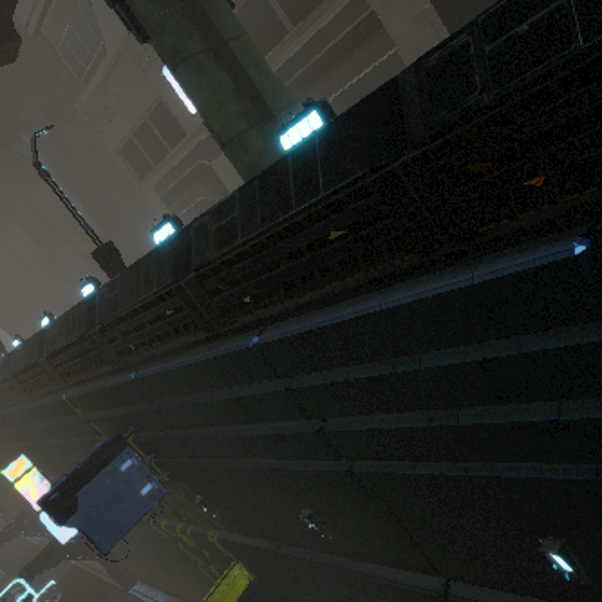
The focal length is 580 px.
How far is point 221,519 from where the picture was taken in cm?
1771

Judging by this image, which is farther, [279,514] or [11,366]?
[11,366]

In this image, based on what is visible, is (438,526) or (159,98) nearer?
(438,526)

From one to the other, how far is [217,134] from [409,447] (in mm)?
7233

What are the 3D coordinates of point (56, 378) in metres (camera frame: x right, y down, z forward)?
(-8.33, 2.62, 21.16)

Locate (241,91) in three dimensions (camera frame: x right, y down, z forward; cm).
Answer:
(-127, -461, 1259)

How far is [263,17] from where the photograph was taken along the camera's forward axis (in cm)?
2497

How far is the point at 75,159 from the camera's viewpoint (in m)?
44.3

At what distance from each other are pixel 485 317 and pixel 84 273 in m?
51.5

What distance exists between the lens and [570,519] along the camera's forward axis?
7.61m

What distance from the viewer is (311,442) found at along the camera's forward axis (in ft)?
34.6

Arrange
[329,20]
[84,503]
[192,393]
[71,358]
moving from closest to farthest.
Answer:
[192,393] → [84,503] → [71,358] → [329,20]

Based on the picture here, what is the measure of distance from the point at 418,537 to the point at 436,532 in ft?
2.12

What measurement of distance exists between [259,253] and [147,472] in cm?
994

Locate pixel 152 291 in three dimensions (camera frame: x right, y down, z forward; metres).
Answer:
(-3.05, -0.22, 12.50)

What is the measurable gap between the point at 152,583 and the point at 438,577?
25.9 meters

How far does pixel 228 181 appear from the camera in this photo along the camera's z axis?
108 feet

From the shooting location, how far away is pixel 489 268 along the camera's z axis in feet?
19.1

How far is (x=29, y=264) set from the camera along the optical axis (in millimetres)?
61799

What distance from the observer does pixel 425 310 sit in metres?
6.67

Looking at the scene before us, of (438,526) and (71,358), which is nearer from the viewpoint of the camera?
(438,526)

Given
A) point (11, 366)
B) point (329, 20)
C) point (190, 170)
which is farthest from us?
point (190, 170)

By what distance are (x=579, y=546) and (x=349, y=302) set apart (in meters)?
4.60
